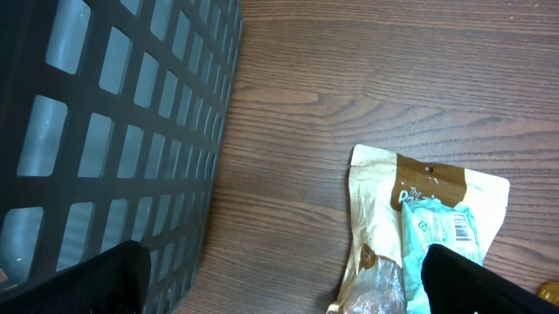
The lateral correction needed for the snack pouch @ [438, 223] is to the right.
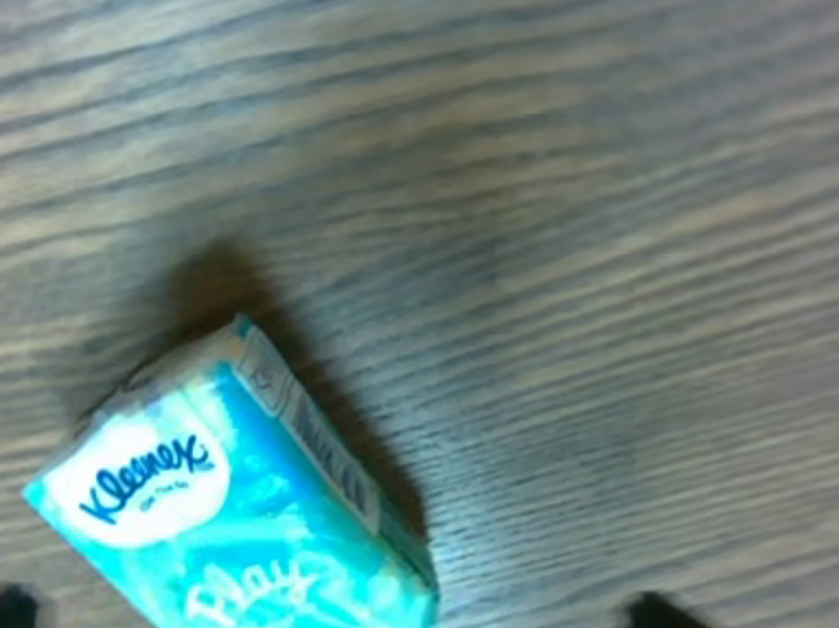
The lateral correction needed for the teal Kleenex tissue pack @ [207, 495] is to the left.
